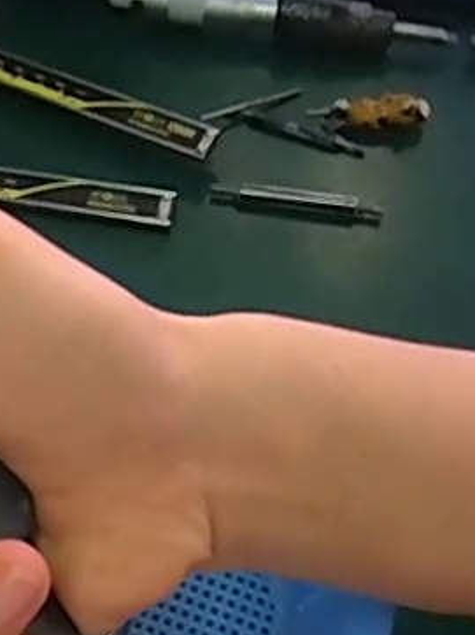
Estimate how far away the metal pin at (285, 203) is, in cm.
40.1
